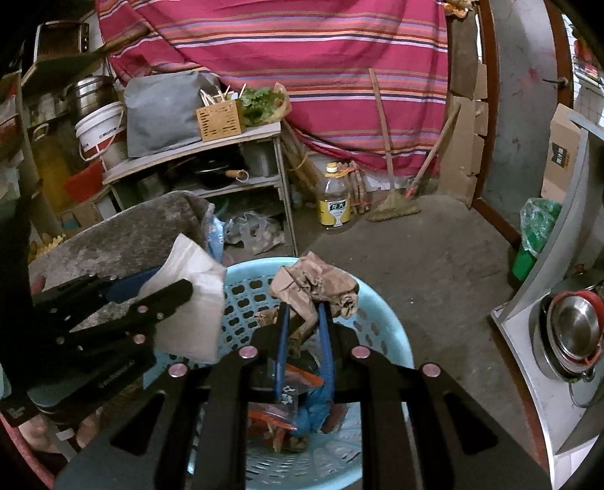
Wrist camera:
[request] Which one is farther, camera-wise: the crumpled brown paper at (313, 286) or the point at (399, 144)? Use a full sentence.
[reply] Comparing how far the crumpled brown paper at (313, 286) and the point at (399, 144) are from the camera, the farther is the point at (399, 144).
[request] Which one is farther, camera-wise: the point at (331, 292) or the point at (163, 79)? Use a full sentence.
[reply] Comparing how far the point at (331, 292) and the point at (163, 79) are from the camera, the farther is the point at (163, 79).
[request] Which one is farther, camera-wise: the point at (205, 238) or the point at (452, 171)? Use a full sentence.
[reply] Comparing how far the point at (205, 238) and the point at (452, 171) are from the camera, the farther is the point at (452, 171).
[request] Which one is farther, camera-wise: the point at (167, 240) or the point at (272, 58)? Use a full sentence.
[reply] Comparing how far the point at (167, 240) and the point at (272, 58) are from the camera, the farther is the point at (272, 58).
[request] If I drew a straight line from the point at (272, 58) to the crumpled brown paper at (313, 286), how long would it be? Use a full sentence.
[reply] Measured point to point, the point at (272, 58) and the crumpled brown paper at (313, 286) are 112.9 centimetres apart.
